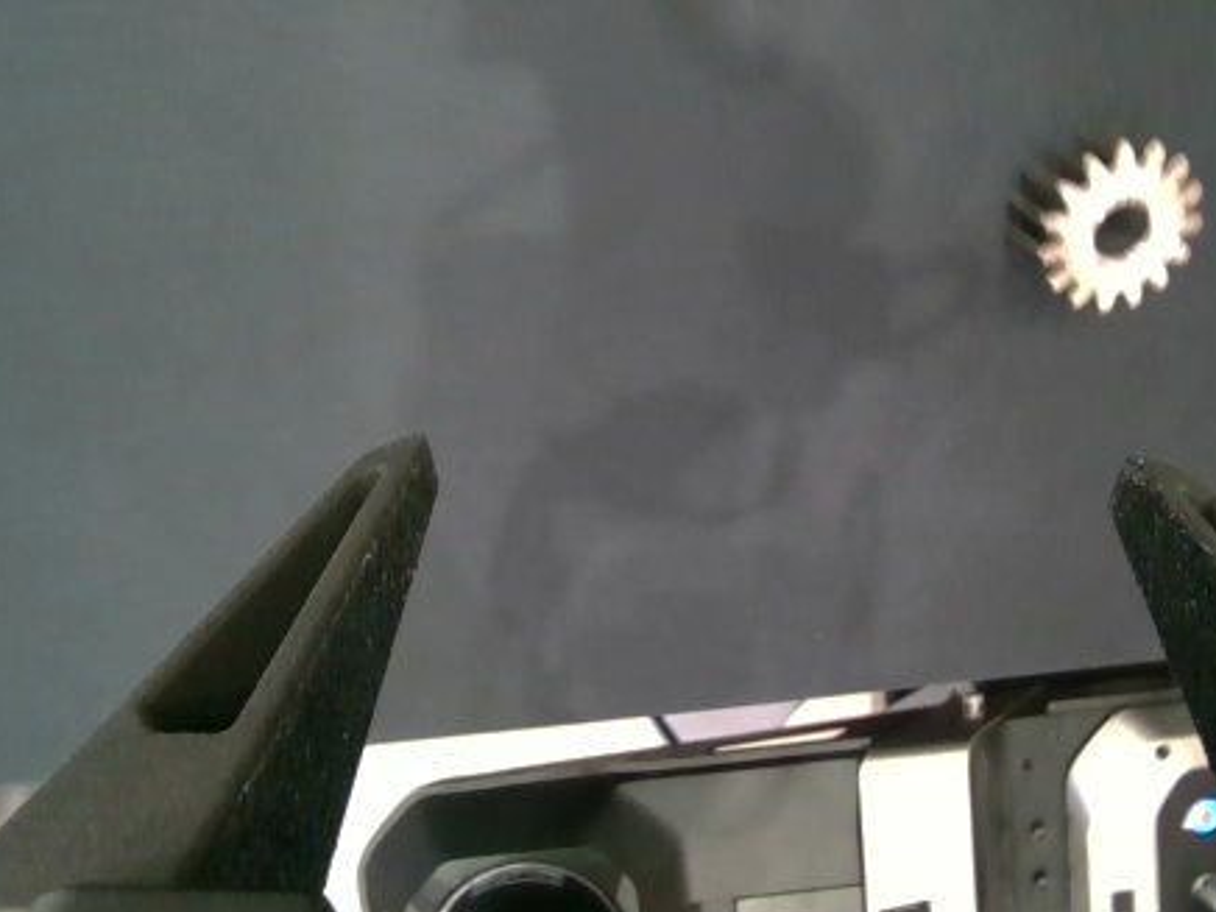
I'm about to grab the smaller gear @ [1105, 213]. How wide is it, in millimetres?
43 mm or so.
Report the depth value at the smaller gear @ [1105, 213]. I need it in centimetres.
The smaller gear @ [1105, 213] sits about 23.9 cm away.
